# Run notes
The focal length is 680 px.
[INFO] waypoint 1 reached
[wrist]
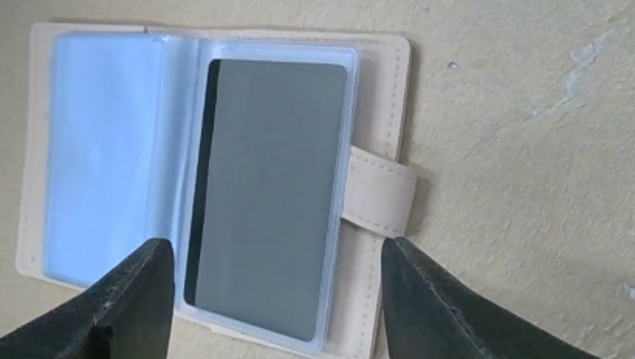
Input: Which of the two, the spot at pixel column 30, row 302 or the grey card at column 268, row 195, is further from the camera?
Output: The spot at pixel column 30, row 302
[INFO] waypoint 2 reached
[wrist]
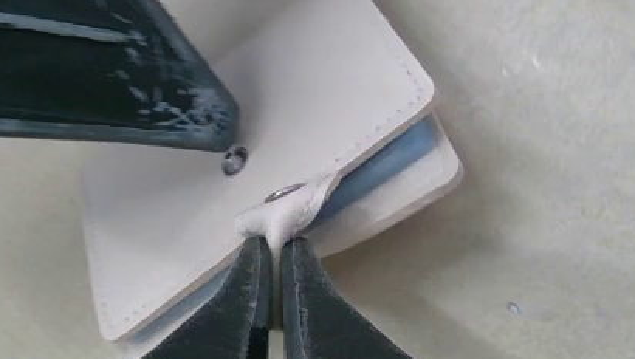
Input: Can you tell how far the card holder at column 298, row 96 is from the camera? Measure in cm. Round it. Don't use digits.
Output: Sixteen centimetres
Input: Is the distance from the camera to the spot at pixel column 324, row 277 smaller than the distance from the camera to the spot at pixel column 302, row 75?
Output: Yes
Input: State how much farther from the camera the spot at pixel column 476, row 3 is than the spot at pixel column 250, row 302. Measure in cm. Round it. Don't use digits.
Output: Eight centimetres
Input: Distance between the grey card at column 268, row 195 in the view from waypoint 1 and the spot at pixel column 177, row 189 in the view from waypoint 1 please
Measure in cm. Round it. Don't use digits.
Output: Four centimetres
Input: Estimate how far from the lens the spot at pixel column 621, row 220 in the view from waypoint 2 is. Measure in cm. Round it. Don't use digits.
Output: Sixteen centimetres
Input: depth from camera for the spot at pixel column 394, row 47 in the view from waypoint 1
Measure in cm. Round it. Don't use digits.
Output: Twenty-one centimetres
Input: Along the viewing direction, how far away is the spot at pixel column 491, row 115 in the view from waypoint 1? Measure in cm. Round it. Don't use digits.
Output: Twenty centimetres
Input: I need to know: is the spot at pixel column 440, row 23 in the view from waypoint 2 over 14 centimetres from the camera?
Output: Yes
